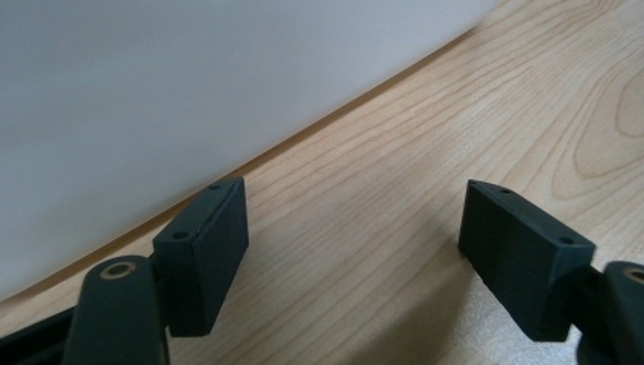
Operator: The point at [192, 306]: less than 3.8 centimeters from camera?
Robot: no
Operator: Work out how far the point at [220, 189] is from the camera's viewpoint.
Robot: 8.2 centimeters
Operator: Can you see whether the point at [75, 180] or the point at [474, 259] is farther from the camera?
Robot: the point at [474, 259]
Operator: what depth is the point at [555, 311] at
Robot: 6.4 centimeters
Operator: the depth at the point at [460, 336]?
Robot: 9.3 centimeters
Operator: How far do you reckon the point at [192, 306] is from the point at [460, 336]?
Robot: 7.4 centimeters
